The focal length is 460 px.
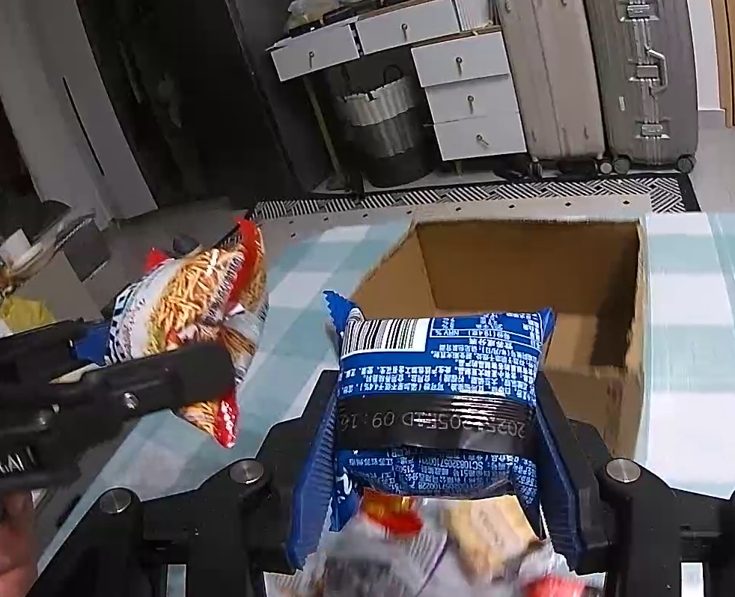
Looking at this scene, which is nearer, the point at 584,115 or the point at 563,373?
the point at 563,373

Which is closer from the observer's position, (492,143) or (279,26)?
(492,143)

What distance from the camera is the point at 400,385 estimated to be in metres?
0.10

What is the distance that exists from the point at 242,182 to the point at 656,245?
225.1cm

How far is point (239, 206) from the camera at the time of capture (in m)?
2.44

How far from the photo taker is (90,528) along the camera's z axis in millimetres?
62

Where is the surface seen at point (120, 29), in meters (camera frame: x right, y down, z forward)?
(-1.541, -1.538, 2.095)

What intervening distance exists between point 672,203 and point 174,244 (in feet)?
7.08

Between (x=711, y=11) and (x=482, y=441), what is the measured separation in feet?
7.08

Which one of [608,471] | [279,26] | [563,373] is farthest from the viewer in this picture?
[279,26]

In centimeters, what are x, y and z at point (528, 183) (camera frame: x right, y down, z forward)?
(58.8, -42.5, 158.7)

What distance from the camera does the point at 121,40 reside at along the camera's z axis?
7.044 feet

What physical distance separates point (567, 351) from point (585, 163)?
1.43m

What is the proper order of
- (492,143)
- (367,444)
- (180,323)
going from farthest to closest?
1. (492,143)
2. (180,323)
3. (367,444)

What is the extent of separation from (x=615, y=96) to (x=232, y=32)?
1604 millimetres

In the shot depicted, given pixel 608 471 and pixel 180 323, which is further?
pixel 180 323

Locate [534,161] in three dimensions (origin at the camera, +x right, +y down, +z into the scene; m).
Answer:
(0.623, -0.519, 1.594)

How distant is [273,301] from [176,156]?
2.38 metres

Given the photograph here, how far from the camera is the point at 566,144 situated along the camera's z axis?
149.5 centimetres

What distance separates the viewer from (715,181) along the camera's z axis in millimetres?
1210

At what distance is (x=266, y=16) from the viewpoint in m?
1.82

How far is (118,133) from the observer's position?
262.5 centimetres

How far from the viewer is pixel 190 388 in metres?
0.15
